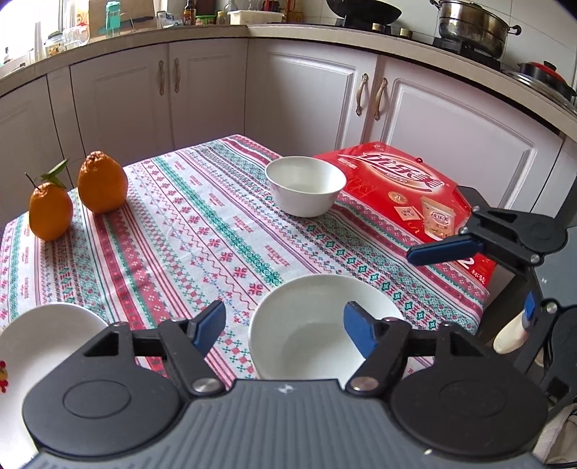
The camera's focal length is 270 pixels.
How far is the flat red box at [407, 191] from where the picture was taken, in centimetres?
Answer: 49.9 centimetres
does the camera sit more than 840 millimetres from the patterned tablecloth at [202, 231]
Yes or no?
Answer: No
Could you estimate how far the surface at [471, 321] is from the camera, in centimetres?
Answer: 26.1 centimetres
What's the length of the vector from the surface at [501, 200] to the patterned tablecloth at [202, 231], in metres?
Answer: 0.769 metres
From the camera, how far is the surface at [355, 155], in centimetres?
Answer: 58.8 centimetres
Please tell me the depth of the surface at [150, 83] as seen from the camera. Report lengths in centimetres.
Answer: 79.3 centimetres
